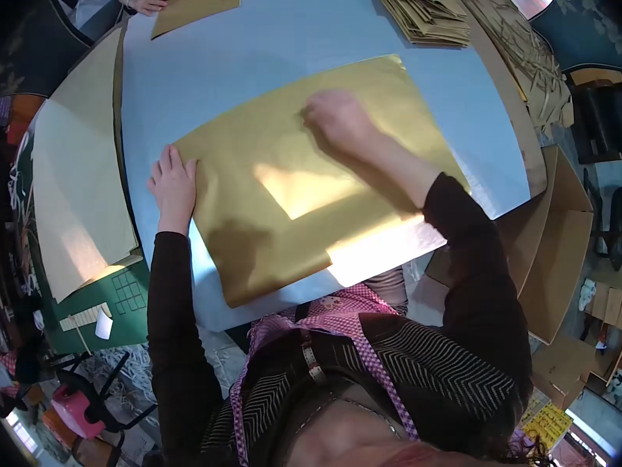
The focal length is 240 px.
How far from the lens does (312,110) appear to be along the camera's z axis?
1.052 ft

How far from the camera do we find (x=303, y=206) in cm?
40.4

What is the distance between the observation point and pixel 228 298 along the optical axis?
38.7 cm

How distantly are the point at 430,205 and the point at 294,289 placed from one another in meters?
0.267

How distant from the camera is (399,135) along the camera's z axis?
38.1 centimetres

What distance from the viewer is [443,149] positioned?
1.277 ft

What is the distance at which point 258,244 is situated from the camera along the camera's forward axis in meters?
0.397

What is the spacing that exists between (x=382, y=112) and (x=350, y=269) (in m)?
0.293

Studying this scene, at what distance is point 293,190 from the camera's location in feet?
1.319

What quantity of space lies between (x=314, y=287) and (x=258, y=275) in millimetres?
104

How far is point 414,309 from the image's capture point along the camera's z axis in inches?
39.88

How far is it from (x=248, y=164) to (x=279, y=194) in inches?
2.99

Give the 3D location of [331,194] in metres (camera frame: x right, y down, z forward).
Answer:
(0.036, -0.067, 0.404)

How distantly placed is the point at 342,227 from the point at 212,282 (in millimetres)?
258

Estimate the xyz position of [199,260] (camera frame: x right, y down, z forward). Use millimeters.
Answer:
(-207, 49, 409)

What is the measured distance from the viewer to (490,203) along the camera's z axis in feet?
1.396

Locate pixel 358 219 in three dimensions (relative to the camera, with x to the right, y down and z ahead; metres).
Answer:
(0.081, -0.024, 0.401)

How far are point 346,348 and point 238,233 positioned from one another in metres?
0.262
